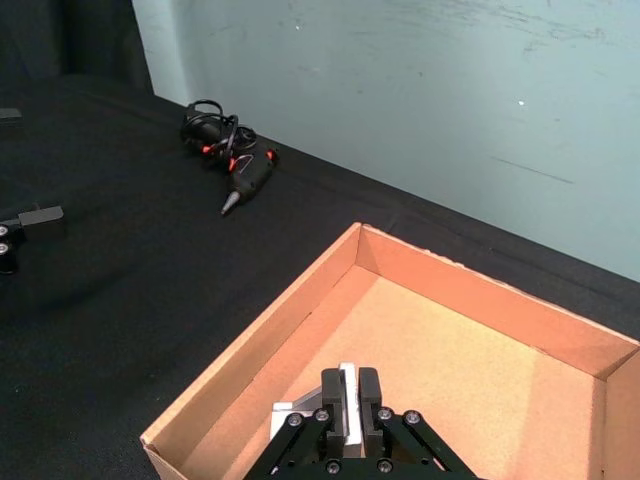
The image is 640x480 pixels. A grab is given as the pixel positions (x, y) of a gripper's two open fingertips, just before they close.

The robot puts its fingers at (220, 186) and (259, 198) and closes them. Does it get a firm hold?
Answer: Yes

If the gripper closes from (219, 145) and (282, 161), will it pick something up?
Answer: Yes

